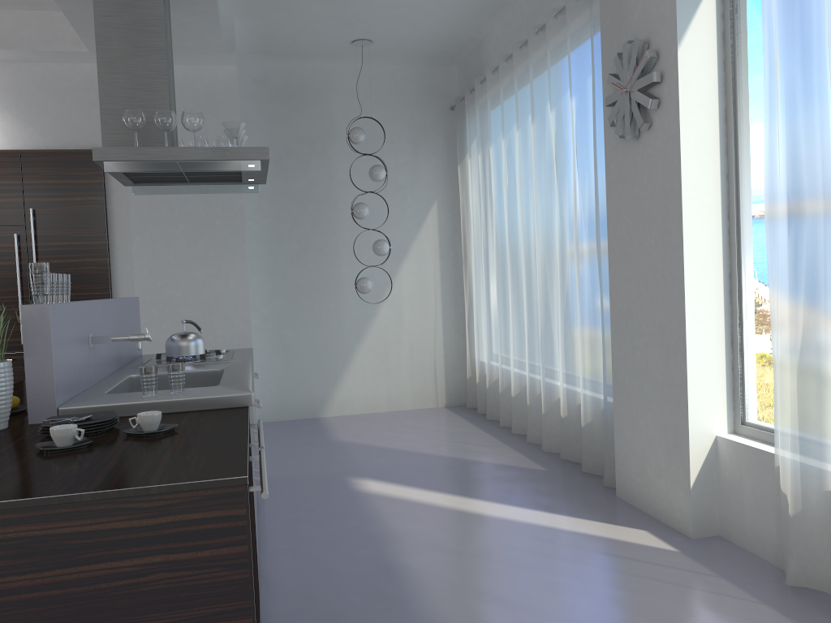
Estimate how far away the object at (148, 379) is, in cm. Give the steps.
Edge pixels: (148, 365), (150, 396)
Actual size ≈ 12.5 cm
Apparent size = √((150 - 148)² + (396 - 365)²) = 31 px
Focal length ≈ 720 px
Distance from the camera = focal length × actual size / apparent size = 720 × 12.5 / 31 = 290.3 cm
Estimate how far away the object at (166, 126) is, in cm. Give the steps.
Edge pixels: (166, 110), (166, 146)
Actual size ≈ 20.4 cm
Apparent size = 146 - 110 = 36 px
Distance from the camera = focal length × actual size / apparent size = 720 × 20.4 / 36 = 408.0 cm
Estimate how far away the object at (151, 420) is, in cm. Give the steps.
Edge pixels: (124, 429), (174, 429)
Actual size ≈ 17.0 cm
Apparent size = 174 - 124 = 50 px
Distance from the camera = focal length × actual size / apparent size = 720 × 17.0 / 50 = 244.8 cm
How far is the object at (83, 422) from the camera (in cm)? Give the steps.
Edge pixels: (41, 424), (118, 418)
Actual size ≈ 26.9 cm
Apparent size = √((118 - 41)² + (424 - 418)²) = 77 px
Distance from the camera = focal length × actual size / apparent size = 720 × 26.9 / 77 = 251.5 cm
